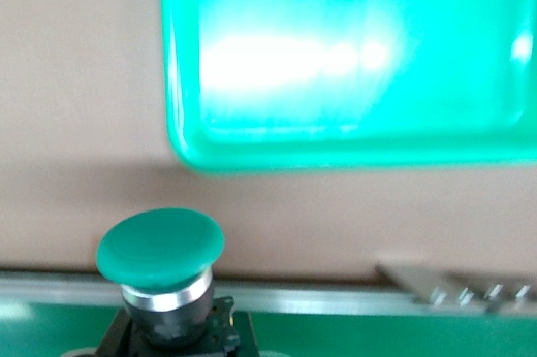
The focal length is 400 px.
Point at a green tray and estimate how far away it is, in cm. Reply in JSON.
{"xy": [357, 53], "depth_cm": 25.9}
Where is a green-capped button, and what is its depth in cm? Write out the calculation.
Pixel: (158, 249)
Endpoints: (98, 249), (222, 249)
Span in the image = 222 - 98 = 124 px
Physical span ≈ 4.0 cm
Depth = focal length × physical span / span in the image = 400 × 4.0 / 124 = 12.9 cm
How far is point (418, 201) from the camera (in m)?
0.273
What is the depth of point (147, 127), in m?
0.269
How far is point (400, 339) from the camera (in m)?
0.253
